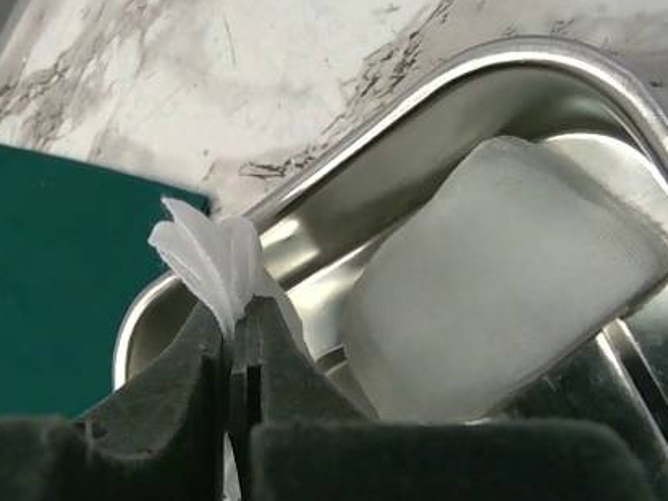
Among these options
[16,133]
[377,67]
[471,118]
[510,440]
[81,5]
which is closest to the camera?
[510,440]

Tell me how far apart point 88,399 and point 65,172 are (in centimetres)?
10.4

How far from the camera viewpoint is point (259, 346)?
0.107 m

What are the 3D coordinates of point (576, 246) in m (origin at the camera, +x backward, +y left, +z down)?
(-0.145, -0.053, -0.001)

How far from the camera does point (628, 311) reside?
0.149 m

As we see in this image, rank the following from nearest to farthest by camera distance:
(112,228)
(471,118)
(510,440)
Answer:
(510,440), (471,118), (112,228)

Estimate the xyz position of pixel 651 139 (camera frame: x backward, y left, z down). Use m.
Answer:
(-0.108, -0.051, -0.018)

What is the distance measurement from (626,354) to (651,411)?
1.3 centimetres

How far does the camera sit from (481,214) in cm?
15.7

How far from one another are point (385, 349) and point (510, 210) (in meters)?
0.048

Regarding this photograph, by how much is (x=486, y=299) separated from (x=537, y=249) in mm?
17

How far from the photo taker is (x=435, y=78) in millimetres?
130

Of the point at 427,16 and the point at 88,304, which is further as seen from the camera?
the point at 88,304

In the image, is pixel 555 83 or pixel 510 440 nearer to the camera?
pixel 510 440

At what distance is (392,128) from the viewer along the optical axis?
138mm

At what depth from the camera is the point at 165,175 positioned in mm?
245

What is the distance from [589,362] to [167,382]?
103mm

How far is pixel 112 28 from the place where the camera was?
272mm

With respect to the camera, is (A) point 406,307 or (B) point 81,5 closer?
(A) point 406,307

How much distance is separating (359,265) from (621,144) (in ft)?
0.248

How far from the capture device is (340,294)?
0.636ft

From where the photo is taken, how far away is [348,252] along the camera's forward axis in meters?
0.192

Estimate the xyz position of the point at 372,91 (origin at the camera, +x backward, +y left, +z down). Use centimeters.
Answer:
(-19.2, -1.1, -4.8)
